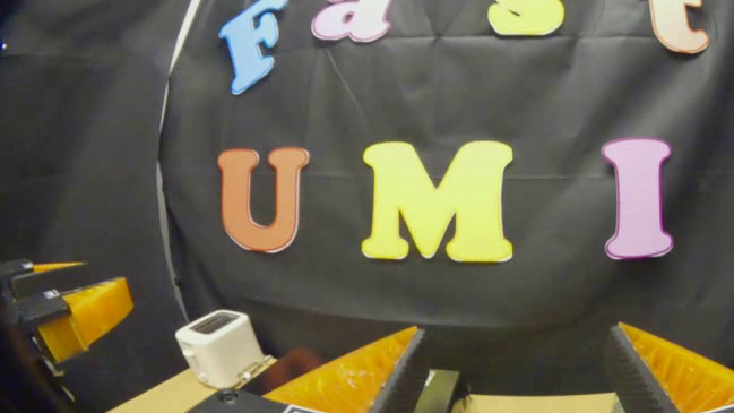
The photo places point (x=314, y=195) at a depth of 87.5 cm.
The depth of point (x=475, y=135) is 74.9 cm.
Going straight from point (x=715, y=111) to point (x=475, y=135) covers 57.4 cm.
